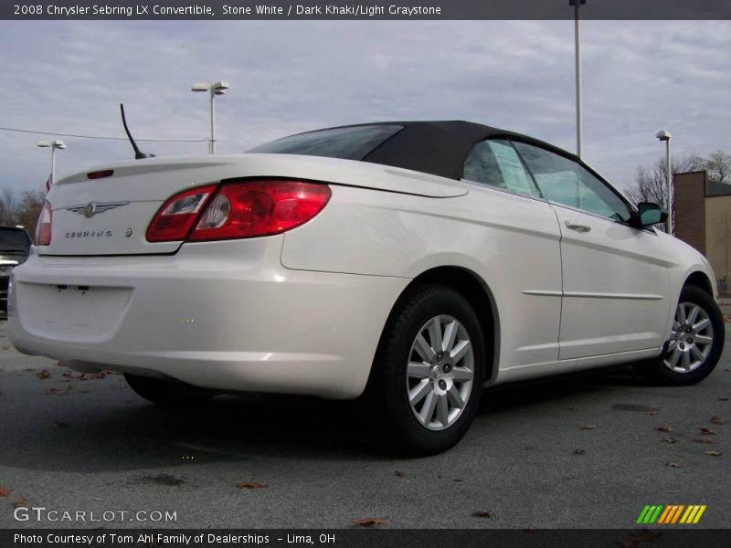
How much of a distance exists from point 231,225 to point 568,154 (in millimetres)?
2791

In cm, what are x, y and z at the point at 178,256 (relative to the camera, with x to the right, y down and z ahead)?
(-74, -7, 296)

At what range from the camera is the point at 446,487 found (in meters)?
2.96

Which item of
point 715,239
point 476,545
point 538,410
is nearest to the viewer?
point 476,545

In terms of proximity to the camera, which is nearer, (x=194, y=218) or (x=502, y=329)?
(x=194, y=218)

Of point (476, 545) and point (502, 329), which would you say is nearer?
point (476, 545)

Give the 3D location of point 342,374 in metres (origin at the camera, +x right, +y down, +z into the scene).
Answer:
(-0.09, 0.40, 3.00)

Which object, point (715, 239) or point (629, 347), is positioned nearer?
point (629, 347)

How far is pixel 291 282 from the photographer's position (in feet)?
9.37

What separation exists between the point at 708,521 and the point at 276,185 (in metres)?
2.01

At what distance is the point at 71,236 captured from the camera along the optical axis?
3.40m

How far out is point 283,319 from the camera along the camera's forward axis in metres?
2.85

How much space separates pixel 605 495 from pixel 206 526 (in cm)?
152

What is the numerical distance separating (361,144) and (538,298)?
1.27 metres

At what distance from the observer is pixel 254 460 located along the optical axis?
329 centimetres

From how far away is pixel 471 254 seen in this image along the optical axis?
11.7 ft

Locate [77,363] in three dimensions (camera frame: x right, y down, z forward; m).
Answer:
(-1.23, 0.38, 3.17)

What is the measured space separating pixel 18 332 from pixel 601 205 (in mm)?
3574

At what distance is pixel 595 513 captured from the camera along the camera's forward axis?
269cm

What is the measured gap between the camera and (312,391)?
2980mm

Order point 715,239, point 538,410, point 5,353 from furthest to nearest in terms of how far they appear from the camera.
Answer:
point 715,239 → point 5,353 → point 538,410

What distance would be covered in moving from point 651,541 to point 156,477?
1.87 meters

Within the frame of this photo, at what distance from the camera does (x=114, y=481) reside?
116 inches
